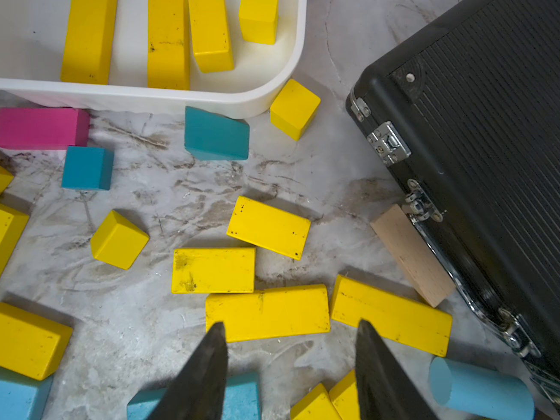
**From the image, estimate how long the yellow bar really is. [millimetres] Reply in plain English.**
Roughly 90 millimeters at its longest.

